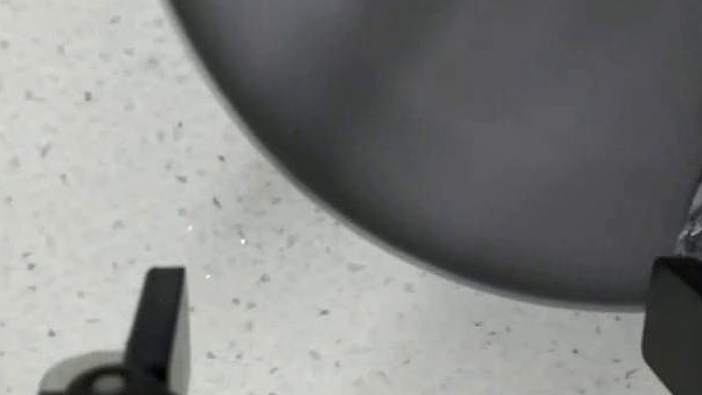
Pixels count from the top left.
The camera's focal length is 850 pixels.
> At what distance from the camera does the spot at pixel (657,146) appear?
23.3 cm
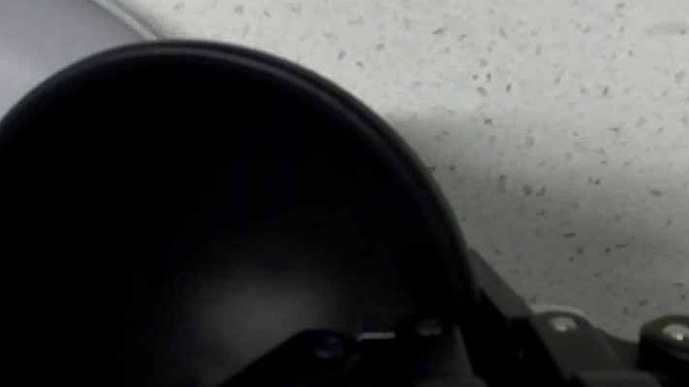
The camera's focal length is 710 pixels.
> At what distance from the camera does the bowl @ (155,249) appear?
18.6 cm
